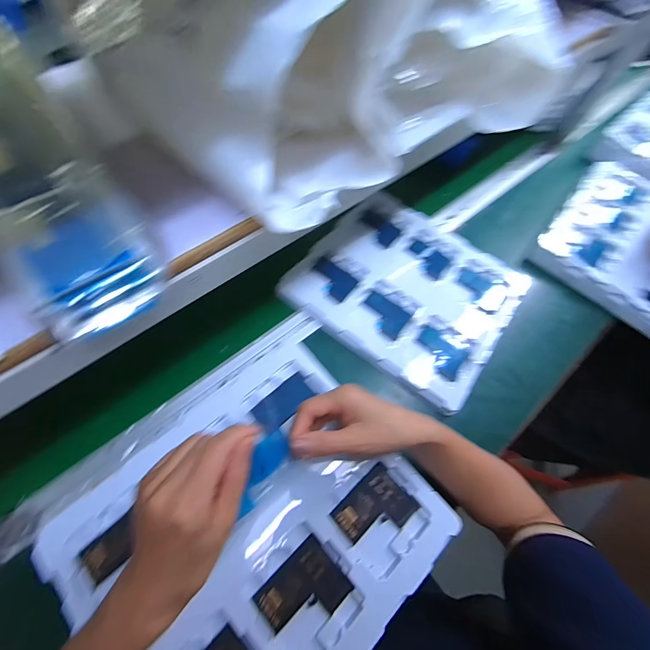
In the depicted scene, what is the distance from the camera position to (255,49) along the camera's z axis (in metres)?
0.170

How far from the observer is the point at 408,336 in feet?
1.588

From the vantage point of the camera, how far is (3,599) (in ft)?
1.776

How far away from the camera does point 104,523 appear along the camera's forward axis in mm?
314

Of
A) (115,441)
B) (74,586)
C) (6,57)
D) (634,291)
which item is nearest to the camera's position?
(6,57)

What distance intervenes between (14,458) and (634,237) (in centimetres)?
100.5

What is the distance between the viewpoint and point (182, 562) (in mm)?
210

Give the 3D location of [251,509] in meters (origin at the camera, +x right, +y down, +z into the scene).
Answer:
(-0.077, 0.193, 0.332)

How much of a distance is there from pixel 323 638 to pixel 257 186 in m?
0.395

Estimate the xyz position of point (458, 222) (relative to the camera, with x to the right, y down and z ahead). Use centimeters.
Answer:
(25.5, -19.6, 60.5)

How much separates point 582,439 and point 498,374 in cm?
35.9

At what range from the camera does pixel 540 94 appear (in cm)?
31.8

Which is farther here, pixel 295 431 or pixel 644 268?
pixel 644 268

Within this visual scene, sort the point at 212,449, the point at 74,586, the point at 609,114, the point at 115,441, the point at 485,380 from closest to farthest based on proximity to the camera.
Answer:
the point at 212,449
the point at 74,586
the point at 115,441
the point at 485,380
the point at 609,114

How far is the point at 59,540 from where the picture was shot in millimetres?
299

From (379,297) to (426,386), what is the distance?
15.3cm

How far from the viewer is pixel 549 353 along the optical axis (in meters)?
0.495

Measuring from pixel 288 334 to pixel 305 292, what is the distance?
0.233 ft

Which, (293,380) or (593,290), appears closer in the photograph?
(293,380)

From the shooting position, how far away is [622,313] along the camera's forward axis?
520mm

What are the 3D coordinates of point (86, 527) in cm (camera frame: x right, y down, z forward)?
(-23.2, 19.6, 30.9)

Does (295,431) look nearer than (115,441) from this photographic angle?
Yes

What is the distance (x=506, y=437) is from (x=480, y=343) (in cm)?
13.3
